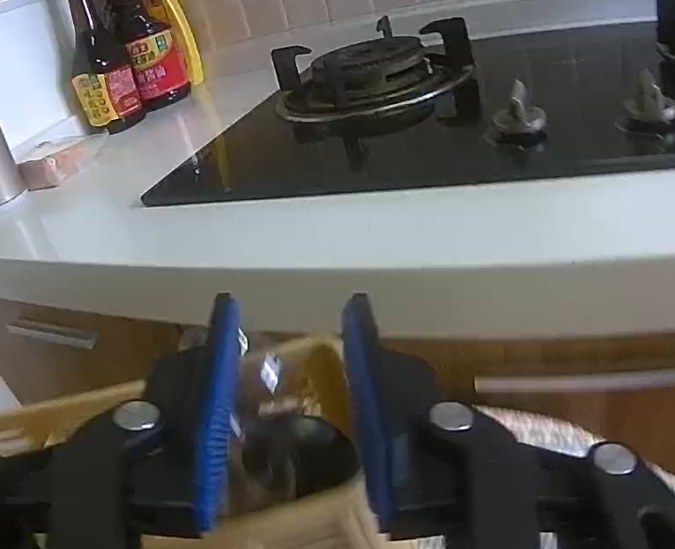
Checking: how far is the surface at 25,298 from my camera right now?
440 mm.
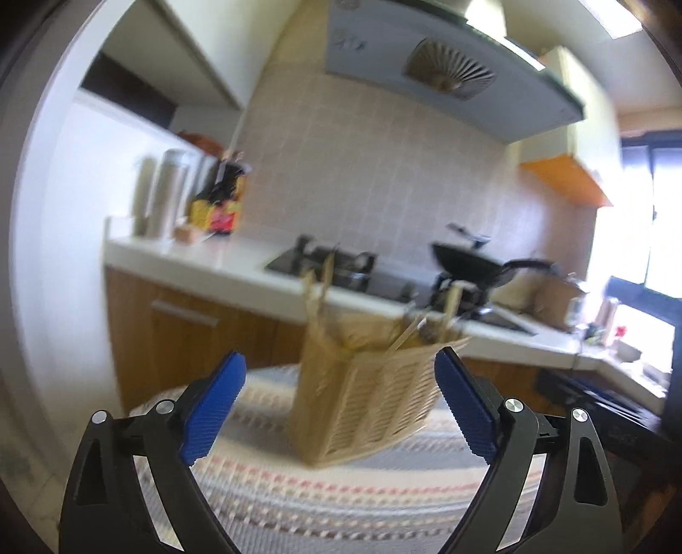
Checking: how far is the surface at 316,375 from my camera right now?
205 mm.
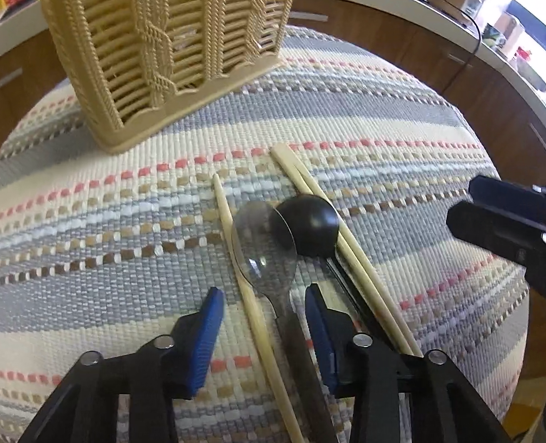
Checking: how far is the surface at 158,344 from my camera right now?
73 mm.
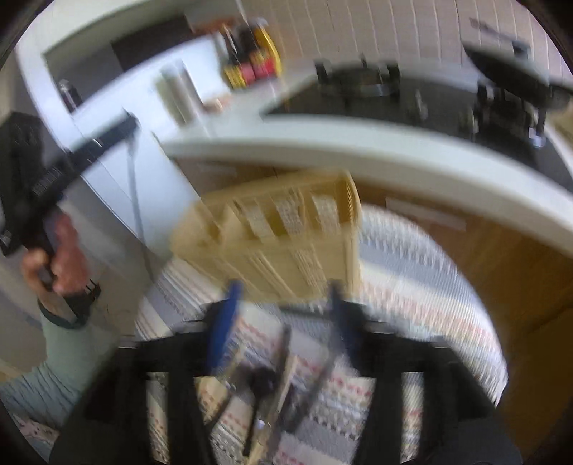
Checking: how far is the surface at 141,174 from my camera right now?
534 mm.
